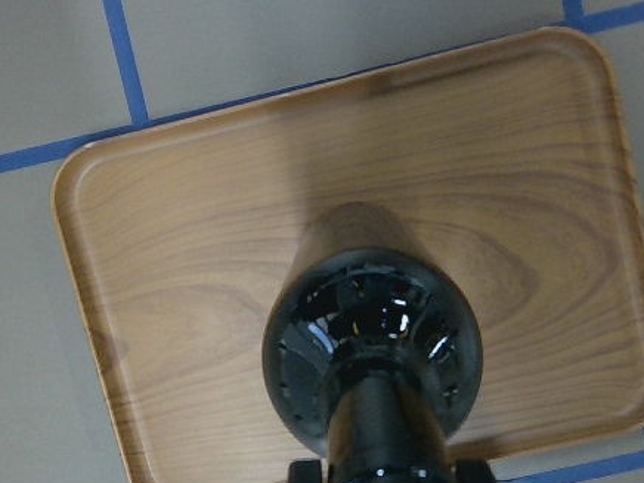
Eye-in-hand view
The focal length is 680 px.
- Tell me how far into the scene the surface at <278, 52> sits, measured from the camera. Tell me briefly.
- Estimated at 376 mm.
- does the surface at <2, 268> sit further than 200 mm away from the lens
Write 1 for yes and 0 for no.
- 1
- Estimate the true distance between the surface at <15, 315> and the surface at <533, 260>. Tell me briefly.
- Best guess: 297 mm.
- What distance separates the surface at <418, 163> from the surface at <278, 52>? Tell me briefly.
- Looks like 98 mm.
